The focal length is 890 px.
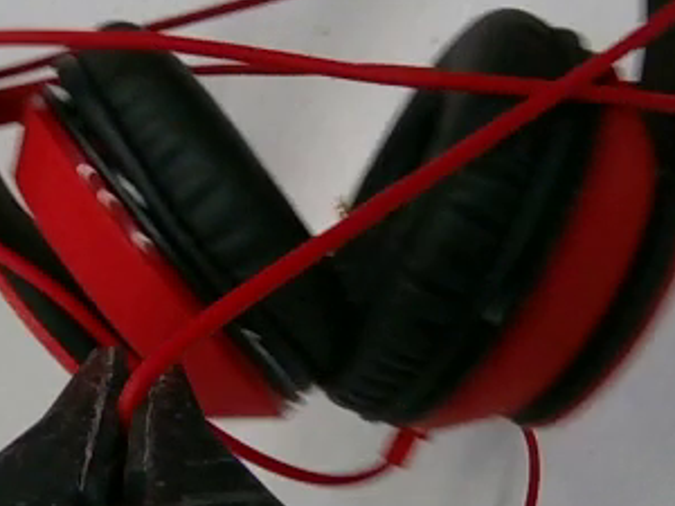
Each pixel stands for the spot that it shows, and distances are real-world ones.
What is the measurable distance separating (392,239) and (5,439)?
11.89 inches

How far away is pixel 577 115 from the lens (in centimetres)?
17.7

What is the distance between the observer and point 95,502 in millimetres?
82

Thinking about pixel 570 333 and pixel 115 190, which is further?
pixel 570 333

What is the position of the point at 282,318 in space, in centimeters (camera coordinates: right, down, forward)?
(-1.1, 1.2, 17.0)

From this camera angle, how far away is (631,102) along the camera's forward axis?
0.178 m

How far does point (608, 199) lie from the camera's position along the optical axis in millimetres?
181

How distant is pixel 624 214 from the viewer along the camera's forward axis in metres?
0.184

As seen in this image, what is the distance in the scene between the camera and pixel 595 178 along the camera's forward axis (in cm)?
17.9

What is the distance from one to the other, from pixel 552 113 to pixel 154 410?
101 mm

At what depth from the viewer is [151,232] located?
0.164 metres

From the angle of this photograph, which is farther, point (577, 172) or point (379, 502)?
point (379, 502)

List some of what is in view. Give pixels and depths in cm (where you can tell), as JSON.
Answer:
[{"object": "thin red cable", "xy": [358, 70]}, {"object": "black ear cushions", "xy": [210, 210], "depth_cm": 16.1}]

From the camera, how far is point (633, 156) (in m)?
0.182

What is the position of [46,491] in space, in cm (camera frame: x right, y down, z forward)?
(-2.8, 2.3, 8.3)

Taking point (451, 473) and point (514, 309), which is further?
point (451, 473)

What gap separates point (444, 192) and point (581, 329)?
0.043 metres

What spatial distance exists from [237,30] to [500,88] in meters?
0.249
